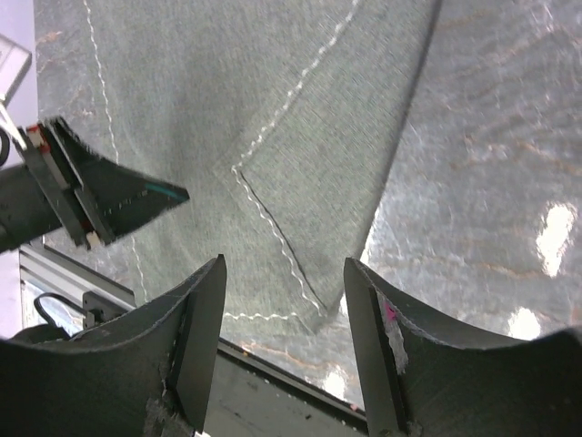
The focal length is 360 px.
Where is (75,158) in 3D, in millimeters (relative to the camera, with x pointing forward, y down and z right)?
(260, -45, -158)

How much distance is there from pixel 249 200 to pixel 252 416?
0.805ft

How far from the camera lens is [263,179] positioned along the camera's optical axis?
0.35m

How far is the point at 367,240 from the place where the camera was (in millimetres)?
303

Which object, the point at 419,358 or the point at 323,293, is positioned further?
the point at 323,293

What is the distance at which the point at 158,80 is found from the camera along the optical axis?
39.9 cm

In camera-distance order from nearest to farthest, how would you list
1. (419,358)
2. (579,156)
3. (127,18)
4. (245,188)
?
(419,358)
(579,156)
(245,188)
(127,18)

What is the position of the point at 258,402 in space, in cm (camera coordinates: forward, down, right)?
(39.3, 20.4, -3.4)

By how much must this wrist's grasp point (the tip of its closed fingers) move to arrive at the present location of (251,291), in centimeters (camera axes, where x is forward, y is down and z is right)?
(22.6, 5.6, -3.8)

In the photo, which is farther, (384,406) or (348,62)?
(348,62)

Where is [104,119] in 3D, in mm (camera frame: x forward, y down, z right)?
(460, -130, -242)

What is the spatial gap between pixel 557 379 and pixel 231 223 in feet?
1.15

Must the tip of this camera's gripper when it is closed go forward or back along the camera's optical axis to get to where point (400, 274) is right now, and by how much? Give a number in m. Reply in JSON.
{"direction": "forward", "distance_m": 0.144}

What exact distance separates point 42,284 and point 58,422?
0.70 m

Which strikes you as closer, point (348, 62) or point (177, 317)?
point (177, 317)

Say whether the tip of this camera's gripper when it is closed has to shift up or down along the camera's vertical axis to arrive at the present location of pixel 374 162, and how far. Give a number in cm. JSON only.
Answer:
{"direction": "up", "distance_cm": 6.7}

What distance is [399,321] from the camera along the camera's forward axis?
0.08m

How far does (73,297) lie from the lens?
564mm

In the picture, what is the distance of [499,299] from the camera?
0.26 meters

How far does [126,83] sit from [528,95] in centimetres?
41.4

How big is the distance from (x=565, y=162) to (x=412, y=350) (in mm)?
229

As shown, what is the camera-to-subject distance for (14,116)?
57.5cm

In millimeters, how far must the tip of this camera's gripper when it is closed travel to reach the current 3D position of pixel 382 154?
173

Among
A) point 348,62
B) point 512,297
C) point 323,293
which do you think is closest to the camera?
point 512,297

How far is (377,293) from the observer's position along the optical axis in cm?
10.3

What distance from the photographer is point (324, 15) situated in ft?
0.96

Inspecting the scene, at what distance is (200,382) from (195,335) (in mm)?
18
